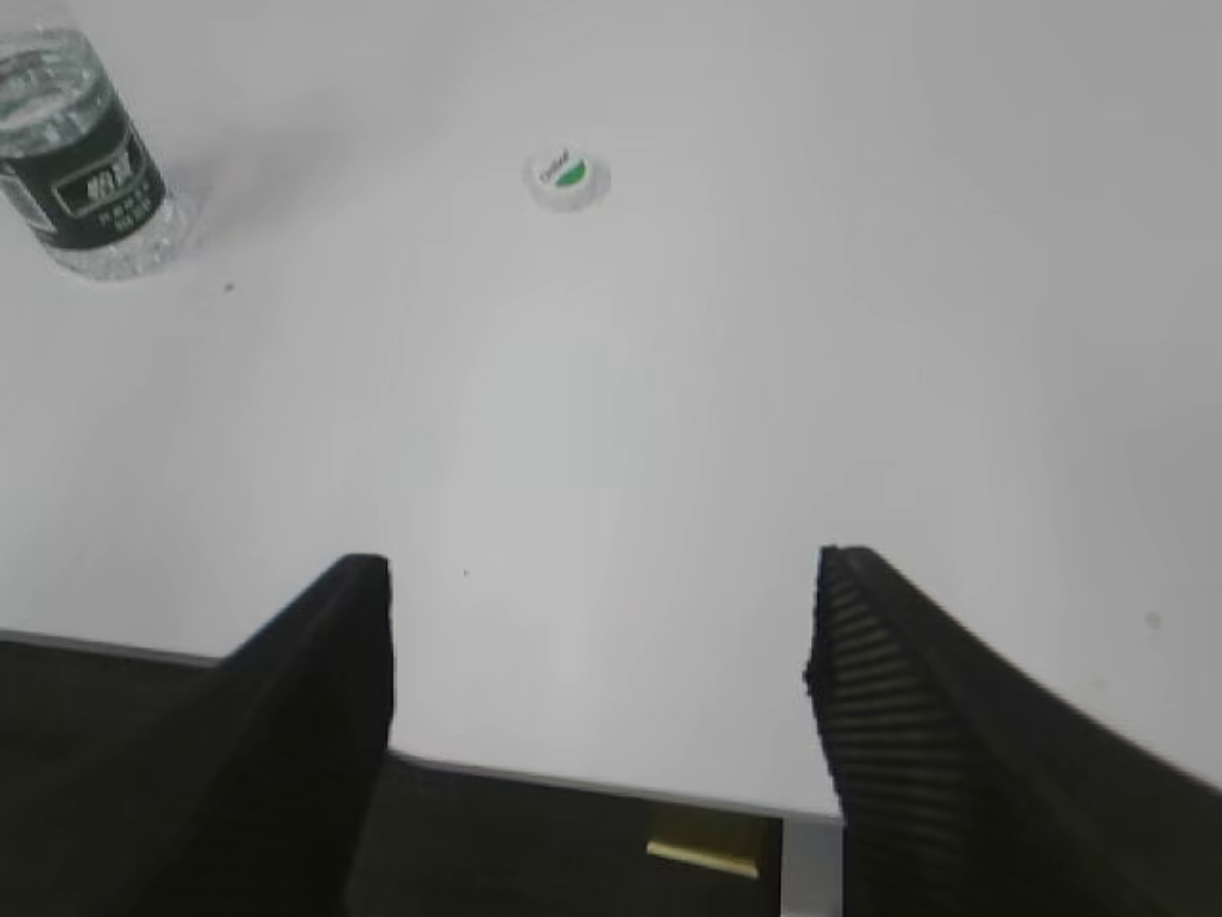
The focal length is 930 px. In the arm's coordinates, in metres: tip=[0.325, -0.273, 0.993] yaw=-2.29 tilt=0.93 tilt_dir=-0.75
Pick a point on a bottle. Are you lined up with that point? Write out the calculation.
Bottle: pixel (86, 182)
Going straight down, the gripper lands at: (577, 812)
Gap right in the image: about -0.185 m
Gap up in the image: about 0.219 m
Image right, in the arm's axes = (cos(yaw), sin(yaw)) = (cos(-2.29), sin(-2.29)) = (-0.659, -0.752)
Image up, in the arm's axes = (-sin(yaw), cos(yaw)) = (0.752, -0.659)
Move = gap right * image right + gap up * image up = -0.185 * (-0.659, -0.752) + 0.219 * (0.752, -0.659) = (0.287, -0.005) m
Target = tip + move = (0.325, -0.273) + (0.287, -0.005) = (0.612, -0.278) m
Distance to move = sqrt(0.287^2 + (-0.005)^2) = 0.287 m
Lined up (within 0.02 m)? 0.287 >= 0.02, so no
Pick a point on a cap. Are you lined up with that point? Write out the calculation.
Cap: pixel (568, 182)
Going straight down, the gripper lands at: (577, 812)
Gap right in the image: about -0.004 m
Gap up in the image: about 0.250 m
Image right, in the arm's axes = (cos(yaw), sin(yaw)) = (cos(-2.29), sin(-2.29)) = (-0.659, -0.752)
Image up, in the arm's axes = (-sin(yaw), cos(yaw)) = (0.752, -0.659)
Move = gap right * image right + gap up * image up = -0.004 * (-0.659, -0.752) + 0.250 * (0.752, -0.659) = (0.191, -0.162) m
Target = tip + move = (0.325, -0.273) + (0.191, -0.162) = (0.516, -0.435) m
Distance to move = sqrt(0.191^2 + (-0.162)^2) = 0.250 m
Lined up (within 0.02 m)? 0.250 >= 0.02, so no
